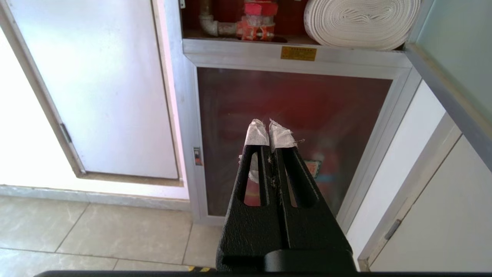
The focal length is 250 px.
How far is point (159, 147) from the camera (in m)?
1.20
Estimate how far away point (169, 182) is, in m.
1.32
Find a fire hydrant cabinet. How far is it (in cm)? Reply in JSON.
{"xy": [292, 52], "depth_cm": 67.4}
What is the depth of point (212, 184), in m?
1.00
